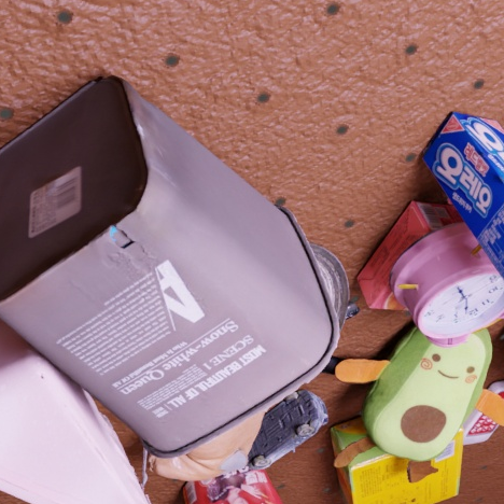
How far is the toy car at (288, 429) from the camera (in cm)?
115.9
